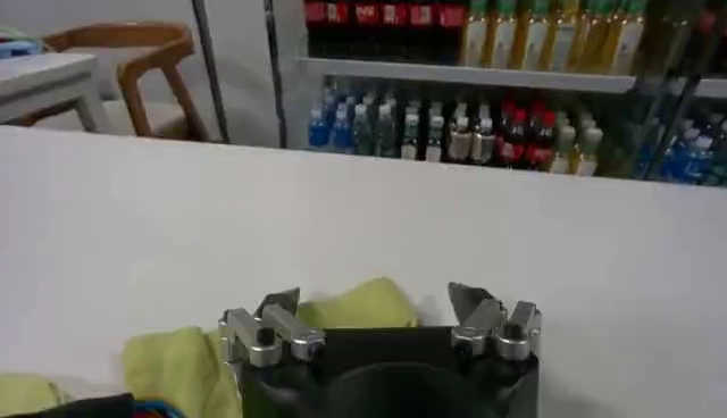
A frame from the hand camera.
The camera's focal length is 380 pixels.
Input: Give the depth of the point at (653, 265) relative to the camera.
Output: 25.4 centimetres.
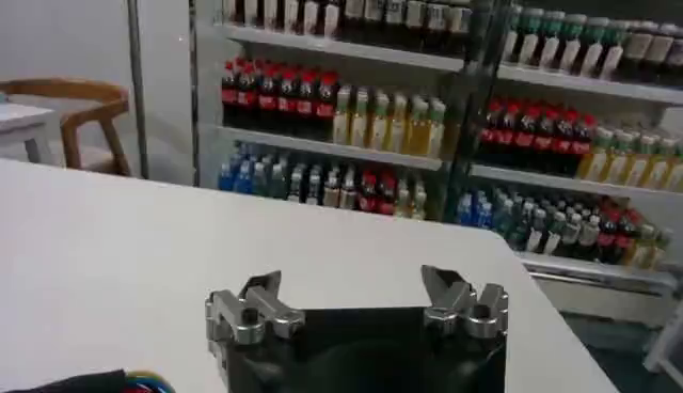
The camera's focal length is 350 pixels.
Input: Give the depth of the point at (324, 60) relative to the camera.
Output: 154.5 centimetres.
